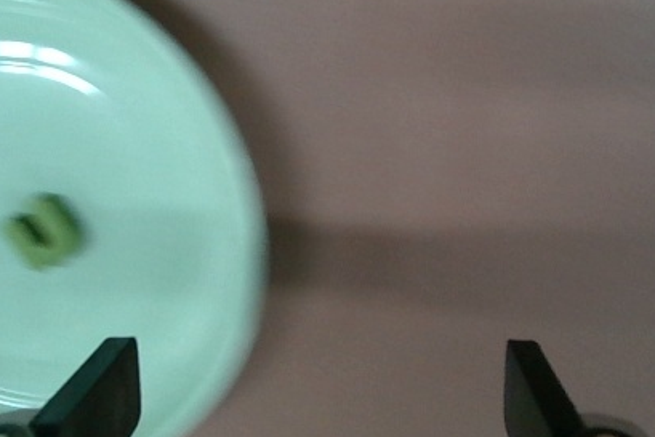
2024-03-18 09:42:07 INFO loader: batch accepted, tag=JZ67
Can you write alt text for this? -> A robot gripper above a plain surface, beside a round plate holding a small item.
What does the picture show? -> A pale green plate with a small green object on it rests on a plain brownish surface, with two dark gripper fingers at the bottom edge.
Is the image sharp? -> No, it's rather blurry.
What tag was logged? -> JZ67
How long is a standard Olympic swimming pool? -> 50 metres
In the gripper's frame, where vertically is the small green letter at x=44, y=231 compared with the gripper's line of pointing, in centimetres? Just the number. Use signs: + is up. -> 2.2
distance left right from fingers to the small green letter at x=44, y=231, in centimetres? Just the number. Use signs: + is right. -> -10.8
